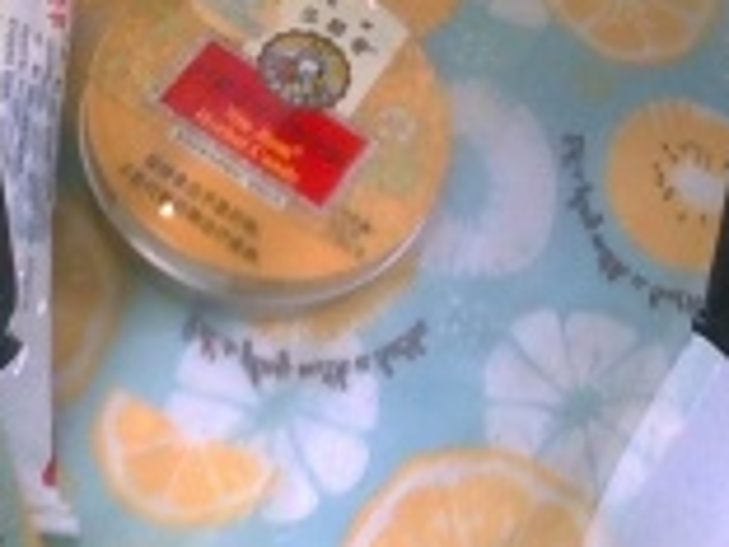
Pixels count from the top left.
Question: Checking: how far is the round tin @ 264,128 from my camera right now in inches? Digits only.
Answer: 7.4

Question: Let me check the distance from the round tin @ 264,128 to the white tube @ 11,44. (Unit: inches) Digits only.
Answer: 1.9

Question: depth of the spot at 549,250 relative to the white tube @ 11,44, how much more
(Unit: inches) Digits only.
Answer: 1.5

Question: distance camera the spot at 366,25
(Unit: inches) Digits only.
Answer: 8.0

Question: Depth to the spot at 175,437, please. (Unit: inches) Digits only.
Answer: 7.3

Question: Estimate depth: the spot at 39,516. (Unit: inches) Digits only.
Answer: 6.8

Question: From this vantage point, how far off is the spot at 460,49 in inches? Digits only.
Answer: 9.3

